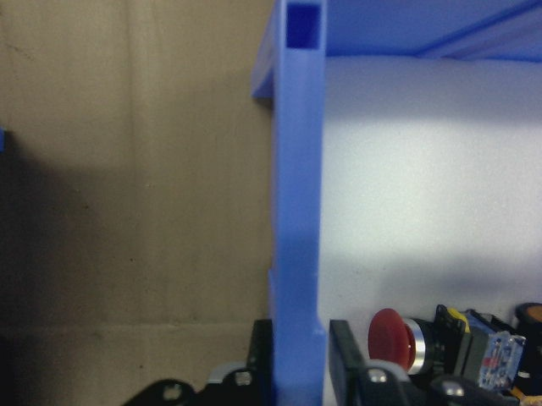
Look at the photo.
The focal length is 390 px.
Please give distance of the surface at x=175, y=350 from the surface at x=245, y=371. Use centimetres. Roughly is fine.
Answer:
16 cm
distance from the surface at x=277, y=340 to the surface at x=339, y=263 in centimetres? Roughly is fine.
Answer:
13 cm
The surface at x=245, y=371 closer than the surface at x=483, y=209?
Answer:
yes
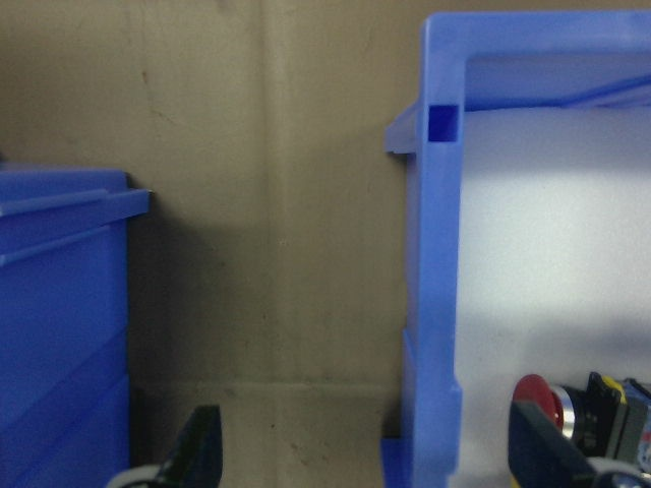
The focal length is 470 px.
Please give distance of the surface at x=337, y=315 from the surface at x=494, y=206. Use centimetres. Roughly is fine.
Answer:
10 cm
distance from the surface at x=267, y=367 to the surface at x=357, y=215 in centimetres? Roughly is fine.
Answer:
10 cm
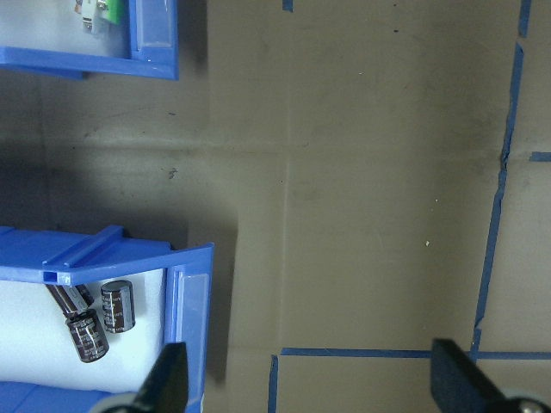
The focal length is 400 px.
Please give distance of the surface at x=145, y=194 from the surface at x=355, y=299. Use centimetres. Roughly is fine.
Answer:
25 cm
distance from the surface at x=487, y=185 to the surface at x=21, y=54 in centimetres? Roughly is fine.
Answer:
43 cm
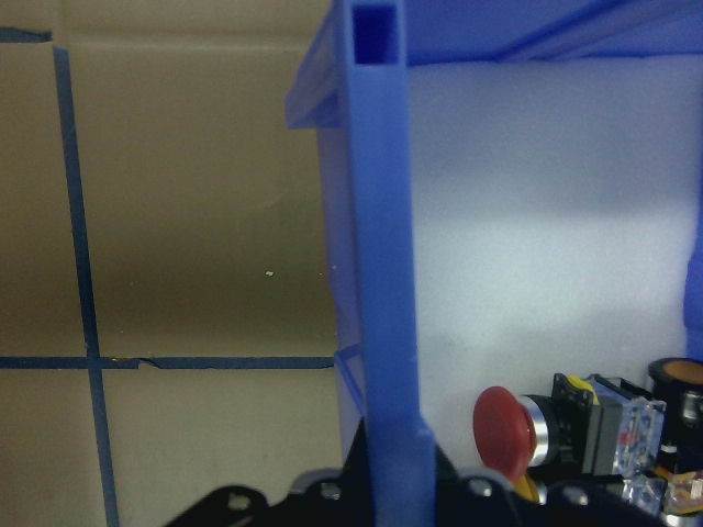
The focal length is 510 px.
Please give distance of the surface at x=210, y=121 from the surface at x=152, y=329. Use centimetres. Roughly is fine.
Answer:
16 cm
distance from the surface at x=267, y=422 to the surface at x=68, y=273 in centimetres? Roughly is fine.
Answer:
18 cm
